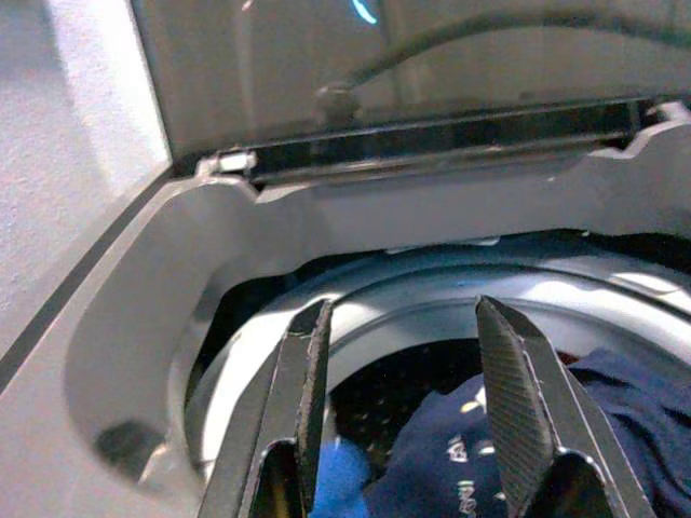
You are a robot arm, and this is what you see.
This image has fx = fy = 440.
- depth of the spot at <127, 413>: 19 cm.
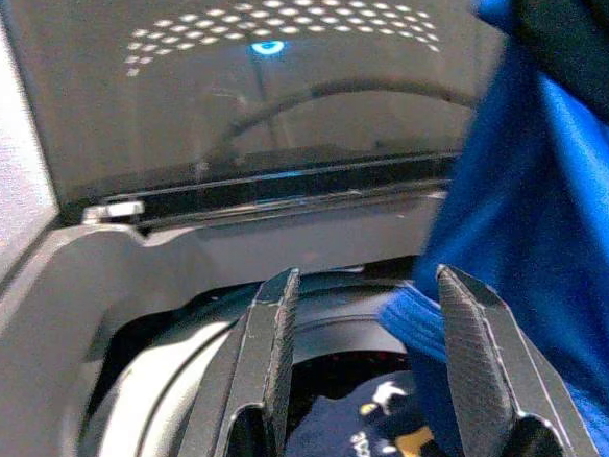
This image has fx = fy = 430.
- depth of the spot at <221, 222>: 38 cm.
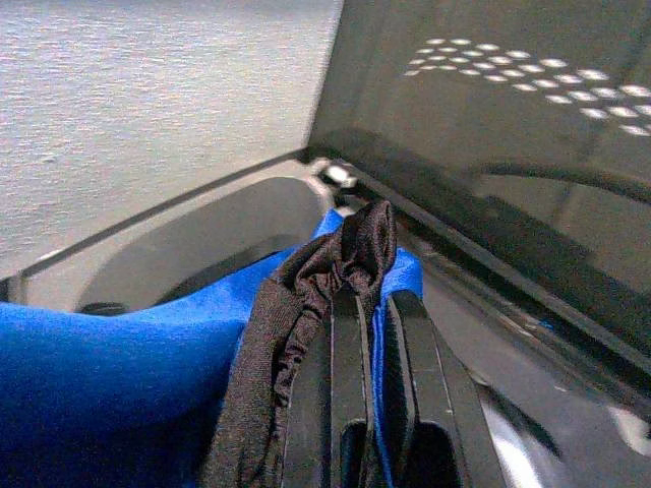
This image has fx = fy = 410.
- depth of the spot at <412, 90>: 32 cm.
